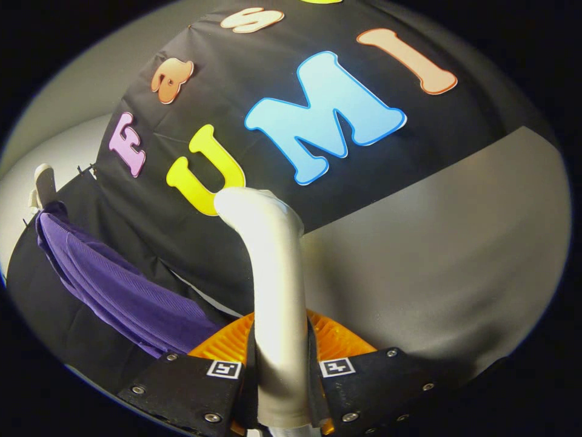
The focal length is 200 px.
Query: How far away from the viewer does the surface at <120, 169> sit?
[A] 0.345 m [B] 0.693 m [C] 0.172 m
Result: [B] 0.693 m
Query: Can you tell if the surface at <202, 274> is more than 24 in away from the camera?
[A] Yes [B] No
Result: [A] Yes
